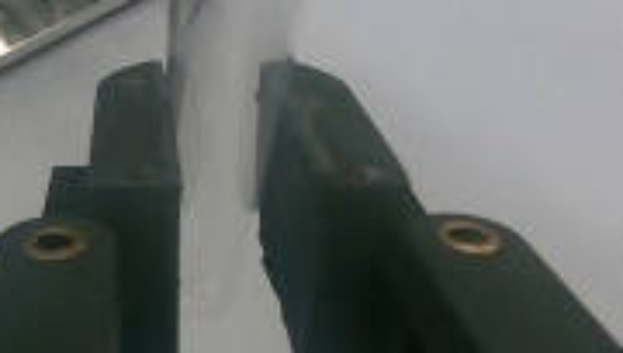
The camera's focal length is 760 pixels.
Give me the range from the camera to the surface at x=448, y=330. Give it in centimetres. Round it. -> The surface at x=448, y=330 lies at roughly 7 cm from the camera.
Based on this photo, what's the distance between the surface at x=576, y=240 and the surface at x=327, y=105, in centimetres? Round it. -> The Euclidean distance from the surface at x=576, y=240 to the surface at x=327, y=105 measures 18 cm.
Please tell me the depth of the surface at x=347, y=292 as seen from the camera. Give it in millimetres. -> From the lens, the surface at x=347, y=292 is about 84 mm away.
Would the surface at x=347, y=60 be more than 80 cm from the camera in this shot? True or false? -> False
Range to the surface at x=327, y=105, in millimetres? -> The surface at x=327, y=105 appears at a camera distance of 92 mm.
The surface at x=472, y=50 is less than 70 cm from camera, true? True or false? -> True
